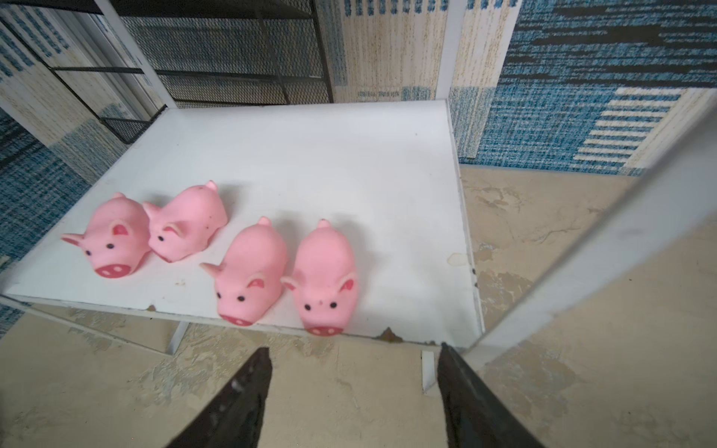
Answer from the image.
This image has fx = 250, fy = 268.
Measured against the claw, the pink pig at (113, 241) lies left.
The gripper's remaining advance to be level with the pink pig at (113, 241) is 2.4 in.
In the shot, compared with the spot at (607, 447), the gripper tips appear higher.
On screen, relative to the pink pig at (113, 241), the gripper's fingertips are lower.
